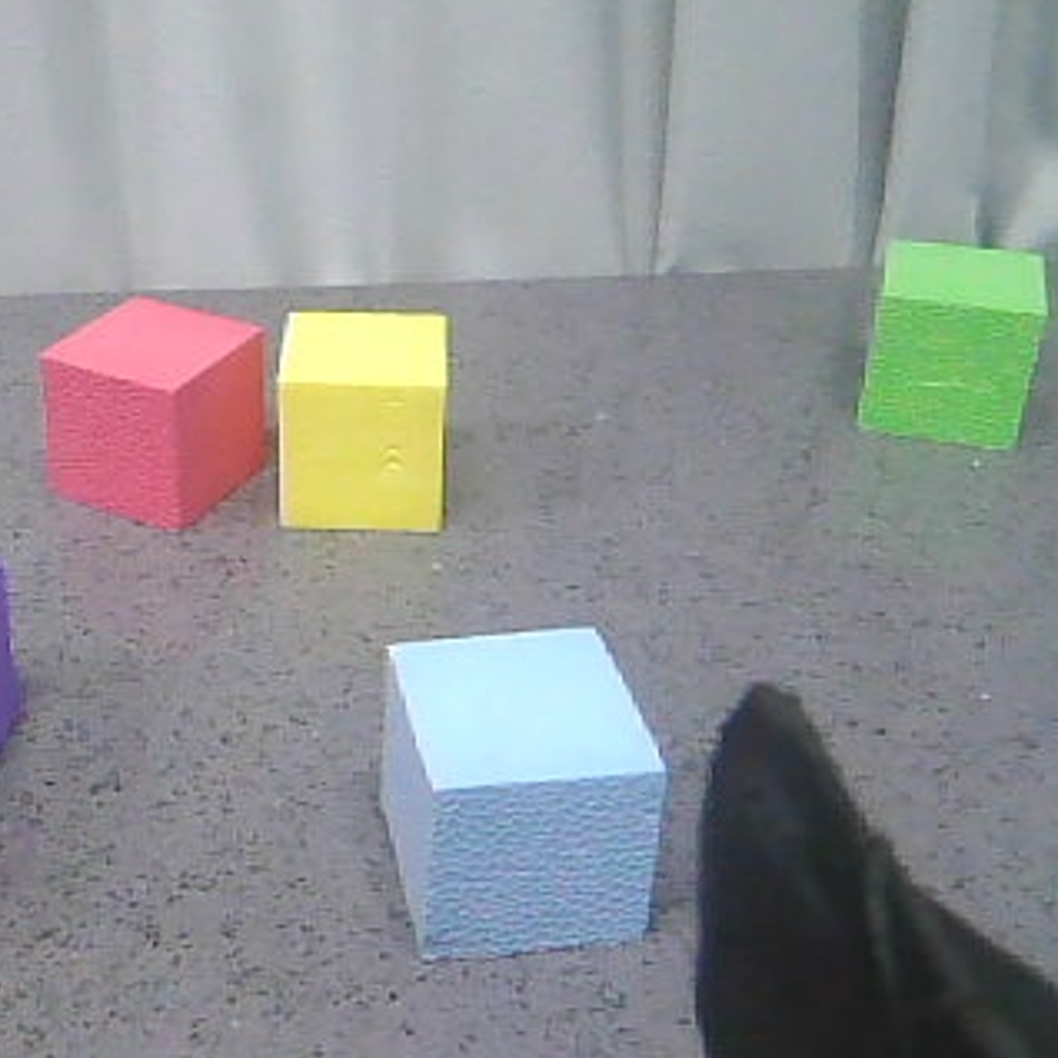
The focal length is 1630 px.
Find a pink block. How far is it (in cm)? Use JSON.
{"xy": [154, 390], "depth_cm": 57.7}
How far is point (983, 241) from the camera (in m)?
0.826
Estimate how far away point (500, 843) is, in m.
0.405
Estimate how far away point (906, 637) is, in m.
0.547
